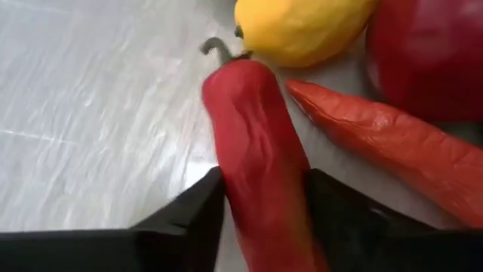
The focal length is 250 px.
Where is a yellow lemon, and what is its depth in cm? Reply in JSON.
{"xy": [297, 31], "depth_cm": 10.0}
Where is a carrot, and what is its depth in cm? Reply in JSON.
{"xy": [433, 161], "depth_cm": 10.0}
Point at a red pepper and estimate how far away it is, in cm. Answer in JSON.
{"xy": [262, 159], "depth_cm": 9.5}
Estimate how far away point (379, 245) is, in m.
0.057
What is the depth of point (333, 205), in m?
0.079
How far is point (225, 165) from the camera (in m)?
0.099
